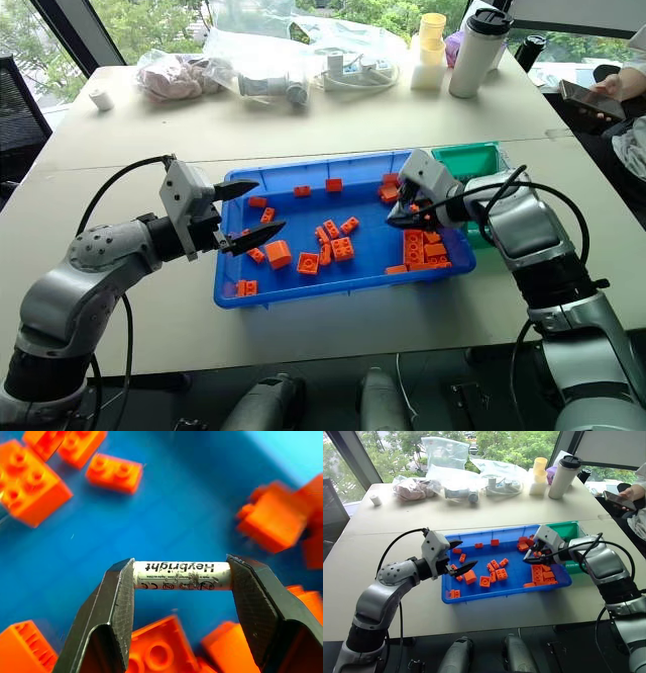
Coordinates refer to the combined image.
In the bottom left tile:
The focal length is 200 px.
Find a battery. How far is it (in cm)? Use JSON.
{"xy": [179, 574], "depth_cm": 9.6}
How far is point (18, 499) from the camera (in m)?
0.106
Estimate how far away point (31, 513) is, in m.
0.115
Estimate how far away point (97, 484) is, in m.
0.133
